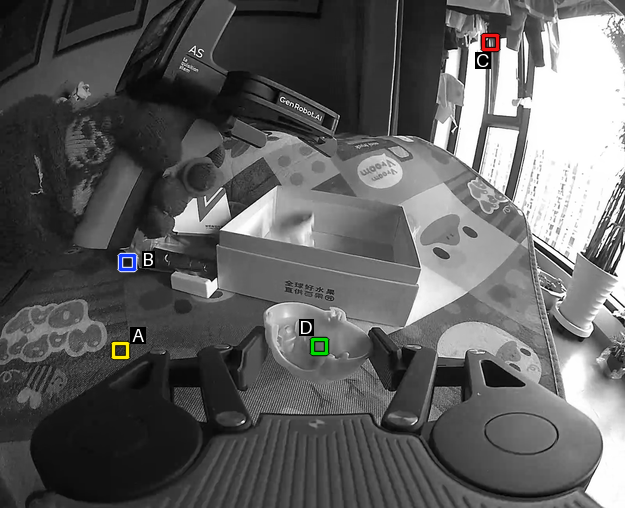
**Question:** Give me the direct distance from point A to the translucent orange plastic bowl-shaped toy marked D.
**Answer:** approx. 0.177 m

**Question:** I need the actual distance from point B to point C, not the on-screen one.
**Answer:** approx. 3.704 m

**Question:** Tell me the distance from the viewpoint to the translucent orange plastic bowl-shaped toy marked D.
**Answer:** approx. 0.141 m

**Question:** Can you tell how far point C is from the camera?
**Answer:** approx. 2.065 m

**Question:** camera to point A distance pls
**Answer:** approx. 0.196 m

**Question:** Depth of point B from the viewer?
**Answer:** approx. 0.316 m

